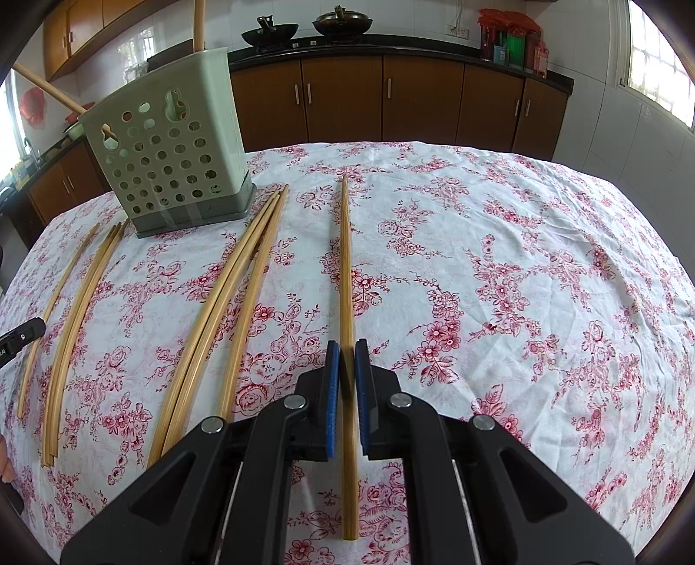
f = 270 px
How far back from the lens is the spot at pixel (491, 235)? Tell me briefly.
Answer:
The camera is 18.6 centimeters from the spot at pixel (491, 235).
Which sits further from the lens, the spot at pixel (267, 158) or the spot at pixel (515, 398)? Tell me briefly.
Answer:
I think the spot at pixel (267, 158).
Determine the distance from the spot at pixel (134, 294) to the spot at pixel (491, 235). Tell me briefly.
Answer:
That's roughly 27.8 centimeters.
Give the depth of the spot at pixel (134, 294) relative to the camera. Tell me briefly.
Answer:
Roughly 15.5 centimeters.
